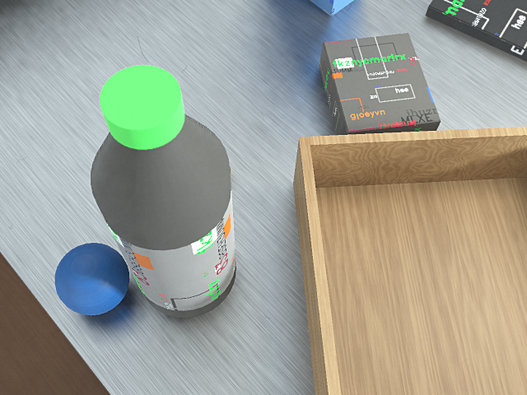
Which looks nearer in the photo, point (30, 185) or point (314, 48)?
point (30, 185)

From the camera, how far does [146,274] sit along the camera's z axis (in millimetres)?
301

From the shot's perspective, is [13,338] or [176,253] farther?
[13,338]

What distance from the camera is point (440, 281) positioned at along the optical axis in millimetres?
372

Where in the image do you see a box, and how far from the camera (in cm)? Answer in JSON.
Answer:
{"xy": [376, 86], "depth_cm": 41.1}

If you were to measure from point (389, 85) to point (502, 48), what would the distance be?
0.121m

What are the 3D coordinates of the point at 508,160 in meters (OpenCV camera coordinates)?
(0.162, -0.024, 0.387)

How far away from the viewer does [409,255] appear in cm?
38.0

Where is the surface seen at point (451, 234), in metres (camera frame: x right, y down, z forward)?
(0.124, 0.025, 0.387)

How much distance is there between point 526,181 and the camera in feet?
1.338

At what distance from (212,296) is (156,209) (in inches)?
4.48

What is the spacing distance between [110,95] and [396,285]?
0.228m

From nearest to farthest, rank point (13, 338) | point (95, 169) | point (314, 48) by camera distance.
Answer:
point (95, 169)
point (314, 48)
point (13, 338)

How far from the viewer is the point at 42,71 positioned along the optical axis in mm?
449

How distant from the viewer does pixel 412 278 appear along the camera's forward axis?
0.372 meters

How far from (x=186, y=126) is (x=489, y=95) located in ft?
0.966

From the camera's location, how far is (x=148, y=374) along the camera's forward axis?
34.5 cm

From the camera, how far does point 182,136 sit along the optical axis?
0.769ft

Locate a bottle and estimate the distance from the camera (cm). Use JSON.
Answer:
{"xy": [165, 193], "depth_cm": 24.0}
